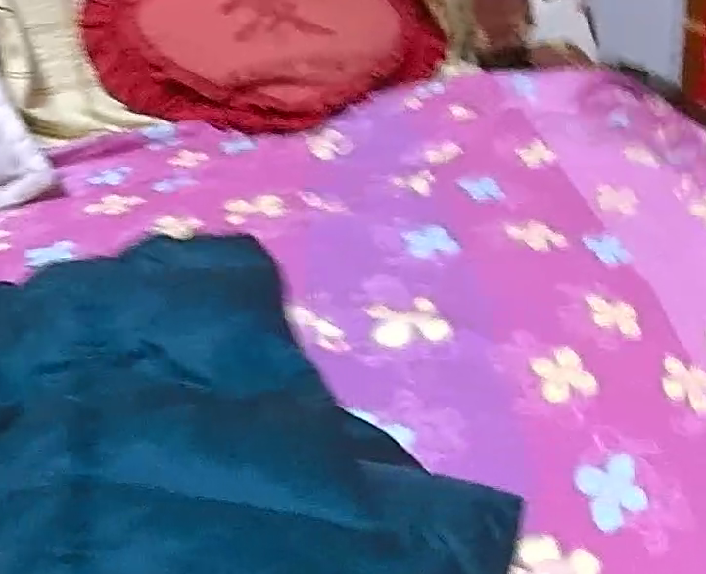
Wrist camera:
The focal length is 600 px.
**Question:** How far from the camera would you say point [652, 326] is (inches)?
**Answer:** Roughly 13.4 in from the viewpoint.

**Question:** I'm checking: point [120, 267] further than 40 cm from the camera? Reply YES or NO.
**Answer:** NO

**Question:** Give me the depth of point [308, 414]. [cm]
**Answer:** About 16.4 cm.

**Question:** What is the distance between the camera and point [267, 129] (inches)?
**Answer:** Point [267, 129] sits about 26.4 in away.

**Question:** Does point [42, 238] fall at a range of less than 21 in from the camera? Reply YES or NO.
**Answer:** YES

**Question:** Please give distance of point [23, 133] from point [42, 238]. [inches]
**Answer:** approx 8.1 in

